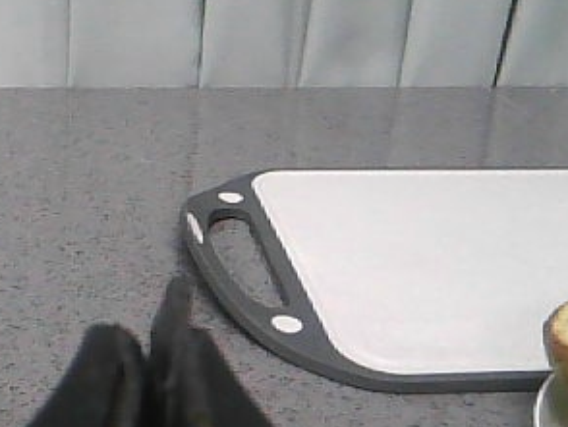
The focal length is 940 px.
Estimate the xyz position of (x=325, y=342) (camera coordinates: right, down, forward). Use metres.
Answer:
(0.019, 0.062, 0.466)

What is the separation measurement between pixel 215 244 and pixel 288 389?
0.142m

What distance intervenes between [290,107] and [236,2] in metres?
0.101

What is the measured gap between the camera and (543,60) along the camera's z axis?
91.8 centimetres

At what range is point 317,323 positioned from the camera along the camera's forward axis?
48.1cm

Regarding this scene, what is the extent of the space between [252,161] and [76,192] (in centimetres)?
13.9

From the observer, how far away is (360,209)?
0.612 m

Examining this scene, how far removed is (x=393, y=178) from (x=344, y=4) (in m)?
0.236

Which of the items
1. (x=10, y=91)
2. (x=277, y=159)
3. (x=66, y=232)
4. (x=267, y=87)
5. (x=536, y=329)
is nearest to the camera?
(x=536, y=329)

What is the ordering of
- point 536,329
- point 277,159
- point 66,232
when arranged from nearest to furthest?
point 536,329
point 66,232
point 277,159

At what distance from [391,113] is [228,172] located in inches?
8.24

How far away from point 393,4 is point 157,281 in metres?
0.435

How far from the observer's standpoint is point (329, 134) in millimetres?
754

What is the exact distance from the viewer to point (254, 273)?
1.751 ft

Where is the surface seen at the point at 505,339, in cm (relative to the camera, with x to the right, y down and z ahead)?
(10.7, 6.1, 49.0)

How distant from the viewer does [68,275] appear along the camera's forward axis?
510 mm

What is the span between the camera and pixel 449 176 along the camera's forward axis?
0.676 meters

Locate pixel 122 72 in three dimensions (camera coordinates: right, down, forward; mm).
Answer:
(-139, -122, 806)

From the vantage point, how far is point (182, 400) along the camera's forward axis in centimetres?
10.1

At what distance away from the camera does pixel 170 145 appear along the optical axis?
69.9cm

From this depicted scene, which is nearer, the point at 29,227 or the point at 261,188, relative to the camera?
the point at 29,227

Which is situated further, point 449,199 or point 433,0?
point 433,0

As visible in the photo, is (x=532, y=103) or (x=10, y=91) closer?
(x=10, y=91)
